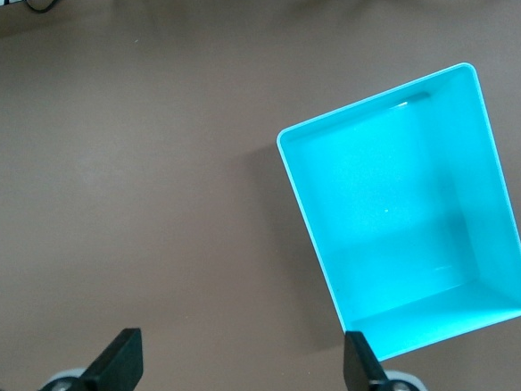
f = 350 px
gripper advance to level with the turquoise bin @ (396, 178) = 354 millimeters
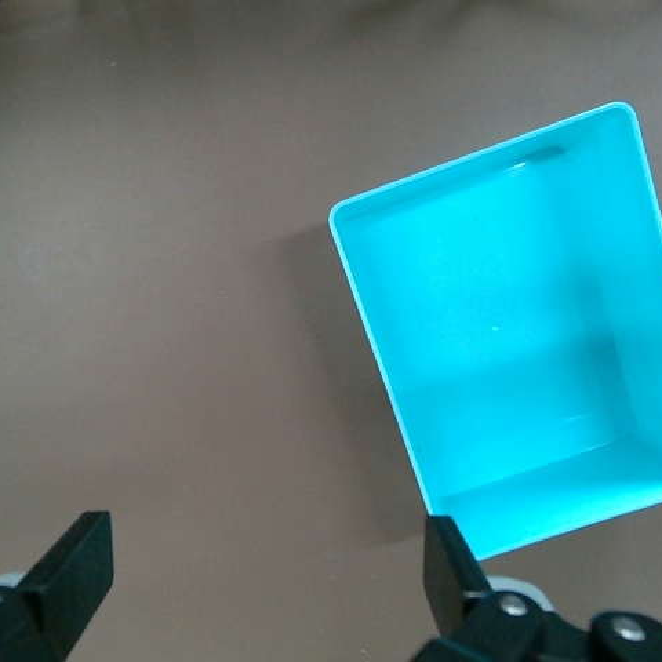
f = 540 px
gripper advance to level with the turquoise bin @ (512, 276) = 357 millimeters
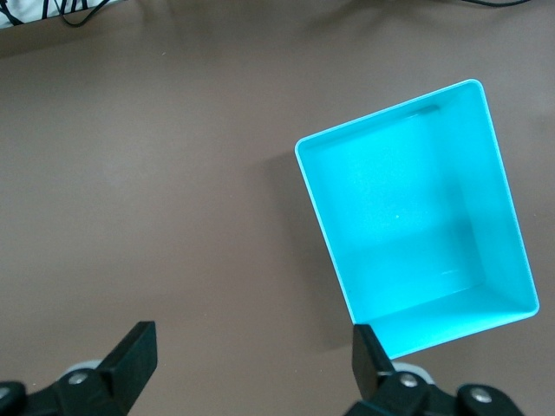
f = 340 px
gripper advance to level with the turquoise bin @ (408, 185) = 364 millimeters
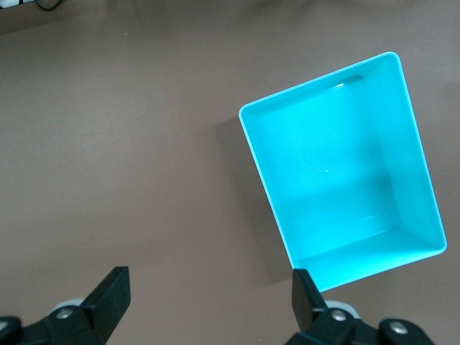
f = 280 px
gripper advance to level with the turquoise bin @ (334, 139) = 354 millimeters
